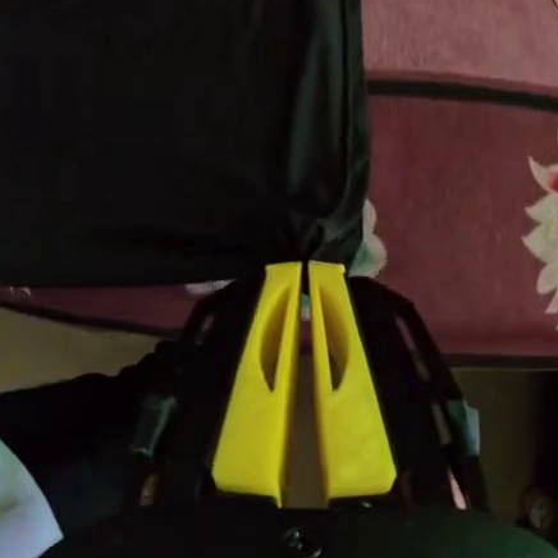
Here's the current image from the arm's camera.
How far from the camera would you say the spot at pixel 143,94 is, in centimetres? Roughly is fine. The depth is 32 cm.
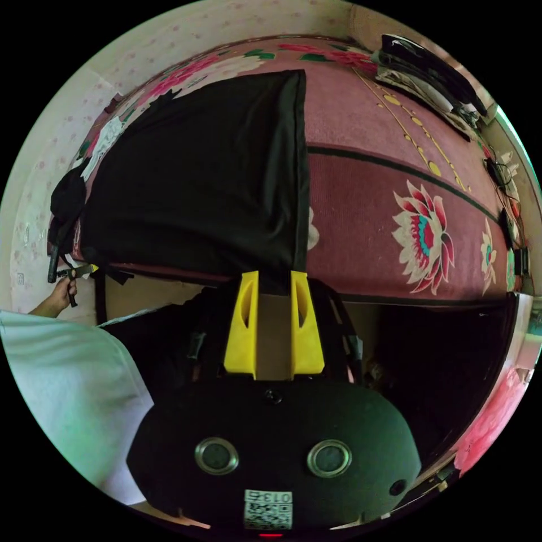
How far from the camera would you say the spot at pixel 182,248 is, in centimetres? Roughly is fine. The depth is 23 cm.
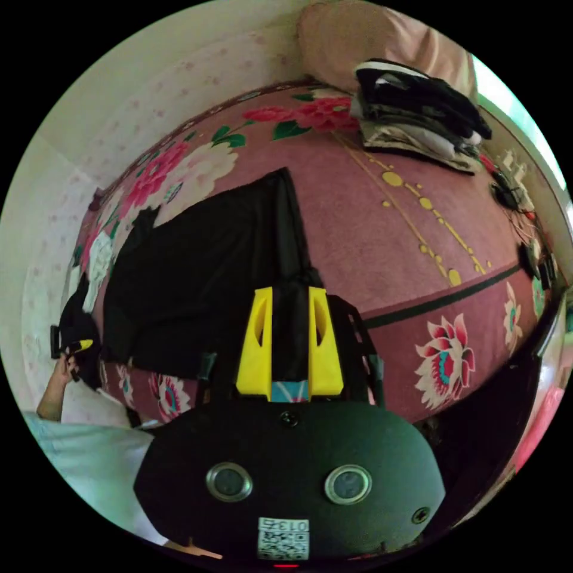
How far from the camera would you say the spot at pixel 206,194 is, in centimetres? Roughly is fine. The depth is 40 cm.
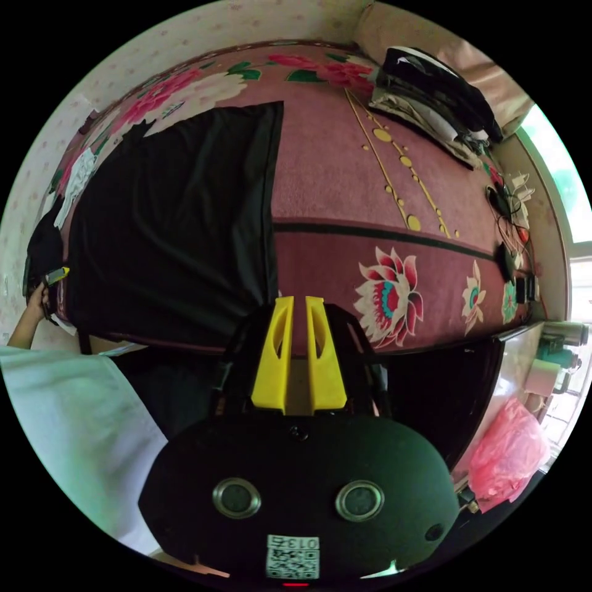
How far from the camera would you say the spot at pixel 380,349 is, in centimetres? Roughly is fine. The depth is 30 cm.
